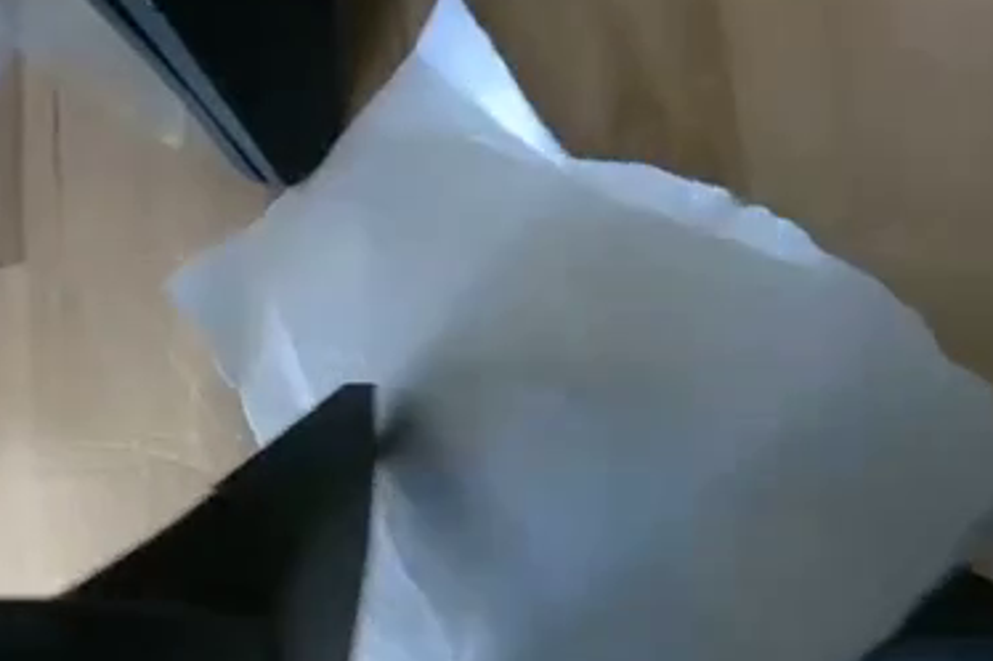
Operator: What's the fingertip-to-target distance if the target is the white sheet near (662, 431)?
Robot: 0.027 m
